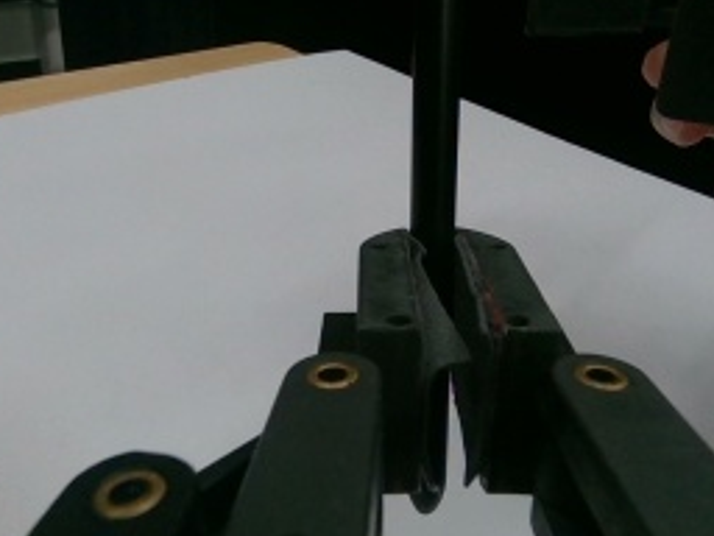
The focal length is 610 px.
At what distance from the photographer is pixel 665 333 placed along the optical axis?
306mm

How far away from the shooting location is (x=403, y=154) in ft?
1.400

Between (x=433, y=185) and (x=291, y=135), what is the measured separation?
1.156 feet

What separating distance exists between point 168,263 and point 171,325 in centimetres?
4.3

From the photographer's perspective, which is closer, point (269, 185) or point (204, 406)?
point (204, 406)

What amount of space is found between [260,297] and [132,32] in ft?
6.239

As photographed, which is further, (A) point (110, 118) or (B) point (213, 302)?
(A) point (110, 118)

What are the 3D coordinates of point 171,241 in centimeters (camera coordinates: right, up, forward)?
(-9.2, 1.3, 30.2)

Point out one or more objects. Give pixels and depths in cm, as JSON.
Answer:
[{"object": "brush", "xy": [436, 87], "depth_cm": 8.3}]

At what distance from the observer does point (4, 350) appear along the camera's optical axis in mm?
230

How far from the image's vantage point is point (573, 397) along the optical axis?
0.067 metres

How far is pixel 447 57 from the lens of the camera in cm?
8.2

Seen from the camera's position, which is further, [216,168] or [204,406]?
[216,168]

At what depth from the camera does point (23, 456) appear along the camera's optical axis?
196 mm

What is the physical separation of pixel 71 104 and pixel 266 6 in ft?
3.698

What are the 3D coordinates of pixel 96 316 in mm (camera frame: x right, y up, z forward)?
(-107, -20, 251)

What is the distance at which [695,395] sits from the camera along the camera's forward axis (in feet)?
0.891

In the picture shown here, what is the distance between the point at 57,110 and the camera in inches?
15.59
